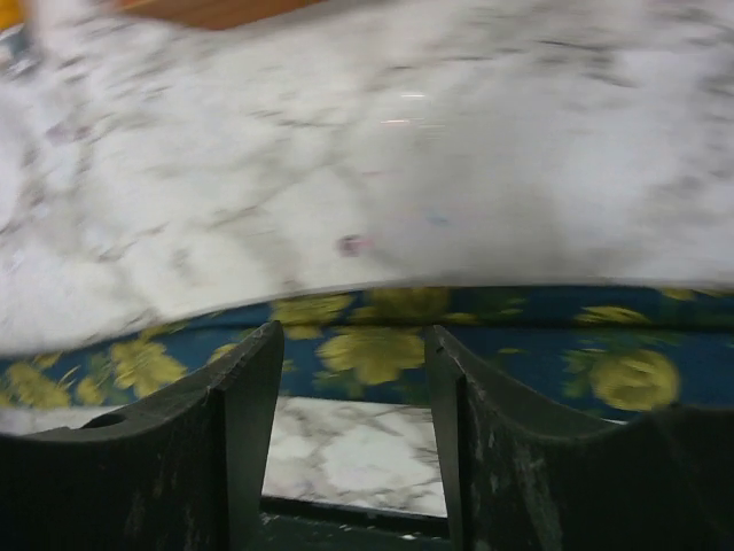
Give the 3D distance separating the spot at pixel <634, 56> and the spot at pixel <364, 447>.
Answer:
18.8 cm
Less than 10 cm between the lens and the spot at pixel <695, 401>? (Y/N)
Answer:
N
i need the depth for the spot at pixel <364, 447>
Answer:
21.6 cm
